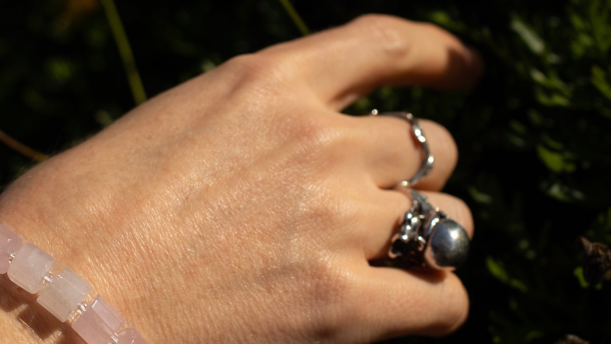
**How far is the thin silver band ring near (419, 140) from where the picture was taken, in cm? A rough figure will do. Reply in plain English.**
The range from the camera to the thin silver band ring near (419, 140) is 22 cm.

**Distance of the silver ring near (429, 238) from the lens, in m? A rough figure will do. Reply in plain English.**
The silver ring near (429, 238) lies at roughly 0.21 m from the camera.

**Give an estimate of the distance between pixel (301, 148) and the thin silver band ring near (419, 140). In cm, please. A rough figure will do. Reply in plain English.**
The distance separating pixel (301, 148) and the thin silver band ring near (419, 140) is roughly 3 cm.

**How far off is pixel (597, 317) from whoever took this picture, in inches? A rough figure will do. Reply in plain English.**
Looking through the camera, pixel (597, 317) is about 9 in away.

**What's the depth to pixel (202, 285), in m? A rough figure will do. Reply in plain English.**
The distance from the camera to pixel (202, 285) is 0.20 m.

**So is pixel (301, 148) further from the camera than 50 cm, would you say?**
Nope

